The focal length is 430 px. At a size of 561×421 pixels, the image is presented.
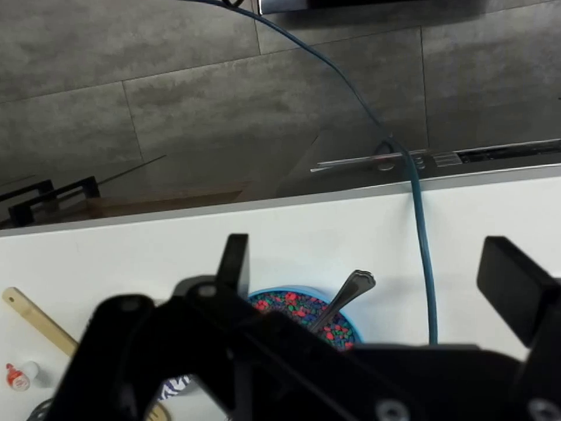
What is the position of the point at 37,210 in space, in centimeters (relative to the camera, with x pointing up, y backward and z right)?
(0.0, -73.8, -41.6)

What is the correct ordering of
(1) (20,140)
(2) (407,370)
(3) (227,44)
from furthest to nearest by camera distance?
1. (1) (20,140)
2. (3) (227,44)
3. (2) (407,370)

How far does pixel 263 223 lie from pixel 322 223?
68 mm

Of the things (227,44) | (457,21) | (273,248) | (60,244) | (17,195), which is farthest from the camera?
(227,44)

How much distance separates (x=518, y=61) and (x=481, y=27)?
0.144 metres

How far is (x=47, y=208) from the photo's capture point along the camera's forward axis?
0.747 meters

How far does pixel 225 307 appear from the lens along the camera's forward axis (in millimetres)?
109

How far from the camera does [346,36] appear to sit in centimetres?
127.7

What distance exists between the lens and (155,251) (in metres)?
0.540

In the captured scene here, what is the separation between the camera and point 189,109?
4.635 feet

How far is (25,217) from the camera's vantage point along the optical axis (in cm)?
67.1

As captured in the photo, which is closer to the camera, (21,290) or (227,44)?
(21,290)

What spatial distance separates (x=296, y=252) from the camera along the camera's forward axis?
0.505 m

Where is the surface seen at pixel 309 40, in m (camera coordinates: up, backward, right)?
(0.515, -1.299, 0.087)

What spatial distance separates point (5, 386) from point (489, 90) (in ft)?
4.401

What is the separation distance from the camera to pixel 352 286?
0.414 m

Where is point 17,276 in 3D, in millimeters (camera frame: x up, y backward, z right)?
(-90, -589, -360)

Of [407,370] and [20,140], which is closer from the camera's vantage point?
[407,370]

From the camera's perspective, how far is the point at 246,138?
1401mm

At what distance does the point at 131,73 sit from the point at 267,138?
1.637 ft

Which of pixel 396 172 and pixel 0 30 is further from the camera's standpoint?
pixel 0 30

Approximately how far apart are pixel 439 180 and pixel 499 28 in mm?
988

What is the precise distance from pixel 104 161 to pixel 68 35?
42.3 cm
